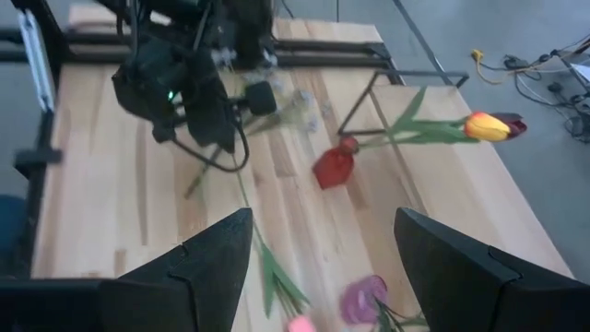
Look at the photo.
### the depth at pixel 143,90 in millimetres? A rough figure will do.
roughly 306 mm

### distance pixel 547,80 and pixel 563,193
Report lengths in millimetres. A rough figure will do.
roughly 1214 mm

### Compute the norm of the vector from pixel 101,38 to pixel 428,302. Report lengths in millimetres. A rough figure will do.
roughly 732 mm

